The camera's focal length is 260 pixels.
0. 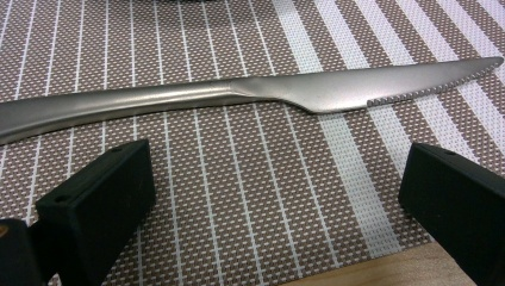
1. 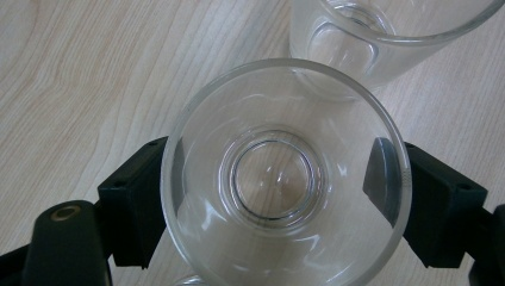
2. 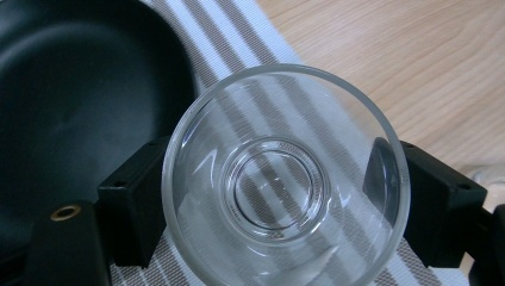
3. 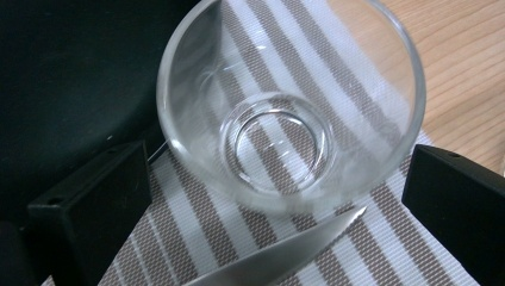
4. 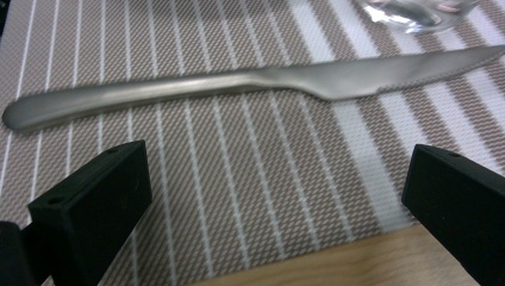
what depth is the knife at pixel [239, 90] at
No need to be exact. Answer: around 117 millimetres
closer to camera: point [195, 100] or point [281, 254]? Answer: point [281, 254]
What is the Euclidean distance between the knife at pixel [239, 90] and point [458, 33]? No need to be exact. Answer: around 120 millimetres
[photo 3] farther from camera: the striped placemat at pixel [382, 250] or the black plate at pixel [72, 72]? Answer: the black plate
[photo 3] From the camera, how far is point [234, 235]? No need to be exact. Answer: around 141 millimetres
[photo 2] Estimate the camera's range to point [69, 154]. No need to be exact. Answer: around 185 millimetres
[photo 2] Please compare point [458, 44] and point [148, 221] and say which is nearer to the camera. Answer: point [148, 221]
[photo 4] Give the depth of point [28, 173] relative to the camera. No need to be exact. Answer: around 105 millimetres
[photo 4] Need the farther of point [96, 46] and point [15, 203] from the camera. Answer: point [96, 46]
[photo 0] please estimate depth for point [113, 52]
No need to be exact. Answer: around 126 millimetres
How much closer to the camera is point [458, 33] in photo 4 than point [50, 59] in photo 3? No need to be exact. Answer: 33 millimetres
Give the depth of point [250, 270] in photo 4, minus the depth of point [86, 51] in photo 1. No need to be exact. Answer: -91 millimetres
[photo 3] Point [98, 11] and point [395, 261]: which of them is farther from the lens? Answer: point [98, 11]
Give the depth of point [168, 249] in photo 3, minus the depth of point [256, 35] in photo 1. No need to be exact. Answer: -33 millimetres
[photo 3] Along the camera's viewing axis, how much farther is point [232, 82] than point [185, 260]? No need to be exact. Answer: around 27 millimetres
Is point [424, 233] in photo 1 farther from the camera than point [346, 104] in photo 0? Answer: no
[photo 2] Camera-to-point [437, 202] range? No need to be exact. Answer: around 70 millimetres
